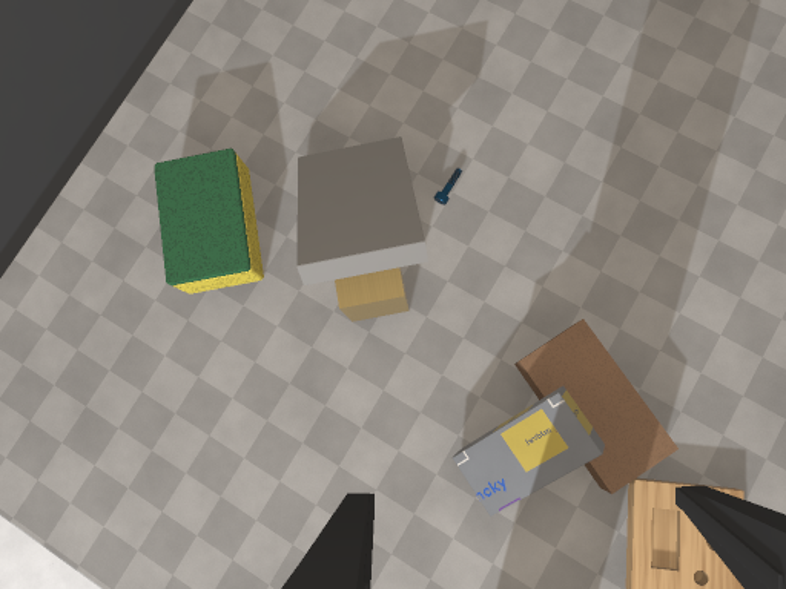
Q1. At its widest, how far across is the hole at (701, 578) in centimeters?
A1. 1.0

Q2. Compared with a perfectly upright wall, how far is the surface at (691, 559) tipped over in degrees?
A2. 90

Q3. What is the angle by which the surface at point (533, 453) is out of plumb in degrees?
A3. 67

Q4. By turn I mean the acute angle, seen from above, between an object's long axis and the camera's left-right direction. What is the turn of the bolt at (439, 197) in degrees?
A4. 58

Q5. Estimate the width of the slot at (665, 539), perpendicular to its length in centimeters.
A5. 1.9

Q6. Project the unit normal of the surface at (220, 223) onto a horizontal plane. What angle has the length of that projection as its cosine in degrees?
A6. 90

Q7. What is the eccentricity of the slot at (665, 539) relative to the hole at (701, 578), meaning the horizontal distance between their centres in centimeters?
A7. 3.2

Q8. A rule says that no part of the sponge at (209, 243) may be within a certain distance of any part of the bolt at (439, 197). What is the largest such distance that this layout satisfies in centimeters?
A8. 14.4

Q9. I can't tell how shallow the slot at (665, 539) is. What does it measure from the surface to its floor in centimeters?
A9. 0.6

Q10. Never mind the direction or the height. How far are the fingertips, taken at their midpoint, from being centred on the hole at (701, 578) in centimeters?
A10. 18.3

